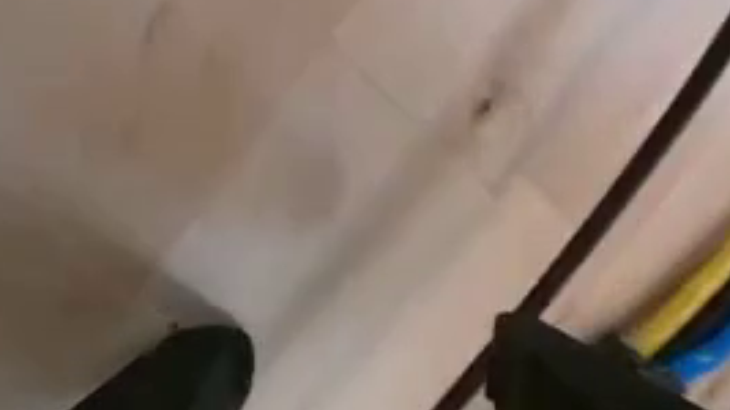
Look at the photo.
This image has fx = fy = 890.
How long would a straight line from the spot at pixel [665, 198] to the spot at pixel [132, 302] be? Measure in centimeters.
Best guess: 10.3 centimeters.
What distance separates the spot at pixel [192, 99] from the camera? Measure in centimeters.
8.2 centimeters, roughly.
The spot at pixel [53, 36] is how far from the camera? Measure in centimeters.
That's 6.9 centimeters.
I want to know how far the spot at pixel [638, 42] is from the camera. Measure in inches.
It's roughly 5.0 inches from the lens.
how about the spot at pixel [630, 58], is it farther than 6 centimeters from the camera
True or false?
True.
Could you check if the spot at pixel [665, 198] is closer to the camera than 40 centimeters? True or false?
True.
